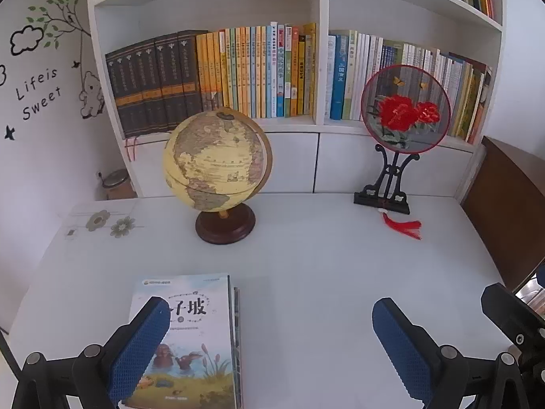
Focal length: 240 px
Operator: For the globe and the white table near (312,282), whose distance to the camera is larger?
Robot: white table
Operator: Before I do anything, I need to know how wide the globe is. Give it in centimeters. Digits only.
Robot: 18.6
Operator: Range to the round fan (centimeters)? Digits only.
Robot: 41.3
Operator: In the actual world, the white table is how far from the round fan near (406,109) (centimeters)? Digits only.
Robot: 41.2
